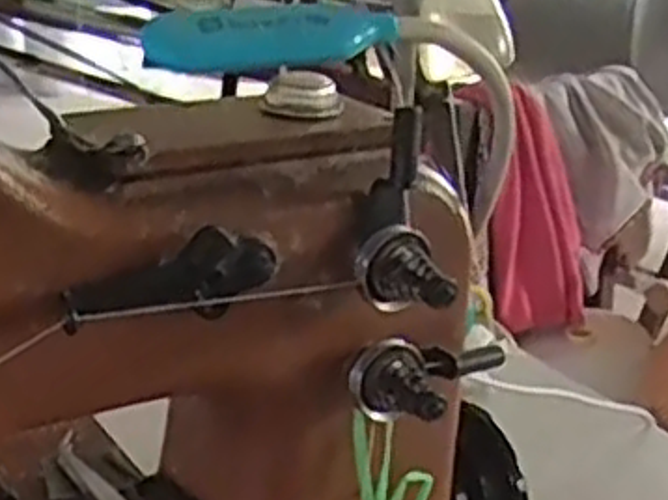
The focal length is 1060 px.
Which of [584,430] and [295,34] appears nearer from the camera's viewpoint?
[295,34]

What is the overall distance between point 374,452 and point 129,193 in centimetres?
14.6

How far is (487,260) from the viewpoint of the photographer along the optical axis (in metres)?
1.210

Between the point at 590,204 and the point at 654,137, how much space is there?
0.149 metres

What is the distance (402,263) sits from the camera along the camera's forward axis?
394 mm

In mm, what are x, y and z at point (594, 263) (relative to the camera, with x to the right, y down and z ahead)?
(326, 18, 1329)

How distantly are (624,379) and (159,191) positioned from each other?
99.7cm

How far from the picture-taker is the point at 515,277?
122.0 centimetres

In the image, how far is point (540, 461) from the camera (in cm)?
71.1

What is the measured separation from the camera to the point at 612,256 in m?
1.413

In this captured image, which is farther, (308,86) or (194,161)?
(308,86)

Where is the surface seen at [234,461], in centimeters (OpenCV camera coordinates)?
(-4.2, 8.9, 44.4)

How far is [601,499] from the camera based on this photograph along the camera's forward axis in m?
0.712

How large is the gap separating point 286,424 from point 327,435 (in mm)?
18

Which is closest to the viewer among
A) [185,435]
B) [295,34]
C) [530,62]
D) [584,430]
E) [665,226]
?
[295,34]

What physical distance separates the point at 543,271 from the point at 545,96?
0.222 meters

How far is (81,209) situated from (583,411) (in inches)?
18.06

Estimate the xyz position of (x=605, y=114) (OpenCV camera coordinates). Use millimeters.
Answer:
(336, -167, 1323)

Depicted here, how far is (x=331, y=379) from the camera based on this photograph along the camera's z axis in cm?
42.4

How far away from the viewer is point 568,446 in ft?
2.337

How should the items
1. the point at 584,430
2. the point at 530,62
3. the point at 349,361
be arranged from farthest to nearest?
1. the point at 530,62
2. the point at 584,430
3. the point at 349,361

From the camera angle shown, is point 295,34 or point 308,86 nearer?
point 295,34

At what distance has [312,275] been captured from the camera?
39.7cm
